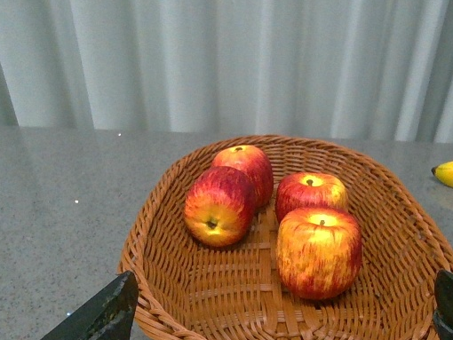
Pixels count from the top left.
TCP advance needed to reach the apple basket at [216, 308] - 0.121 meters
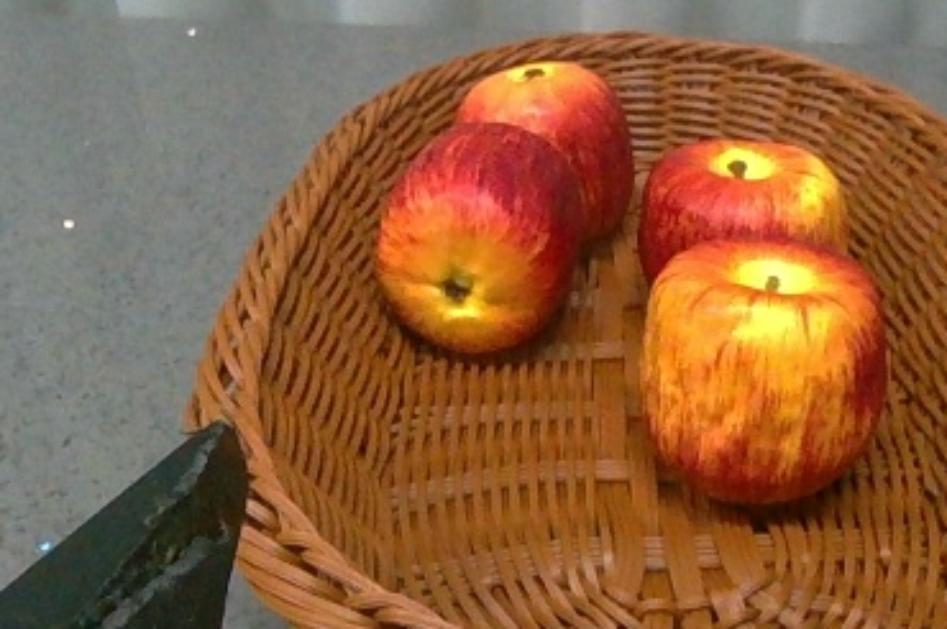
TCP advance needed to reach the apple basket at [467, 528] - 0.121 meters
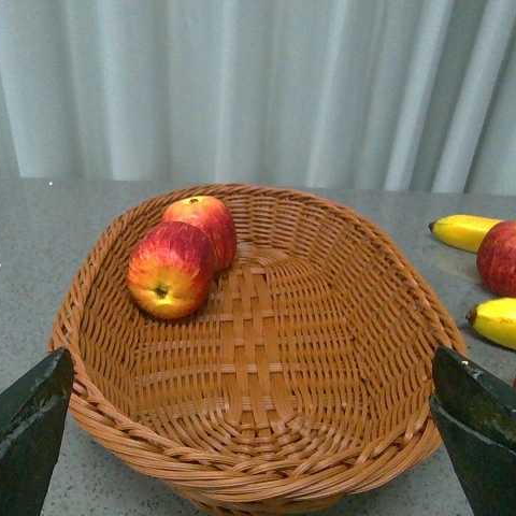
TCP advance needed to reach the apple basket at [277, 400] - 0.112 meters
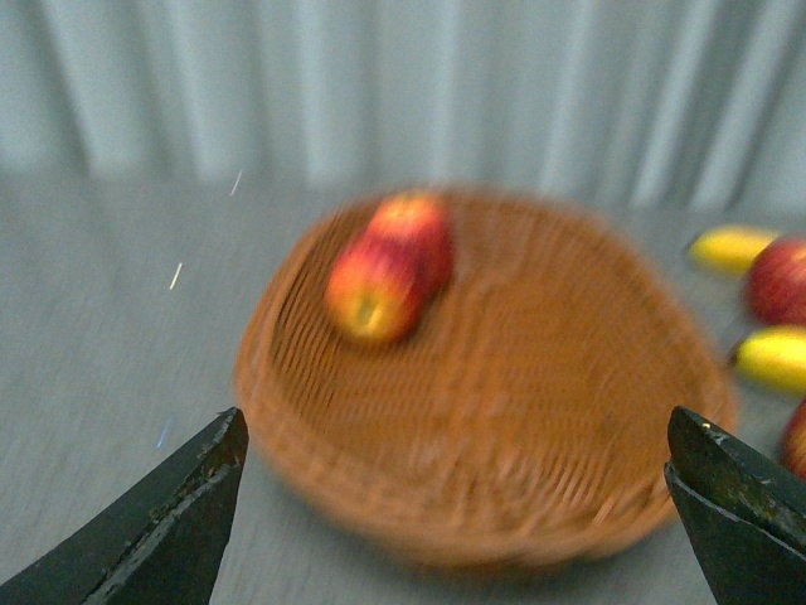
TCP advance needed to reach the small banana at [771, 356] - 0.188 meters
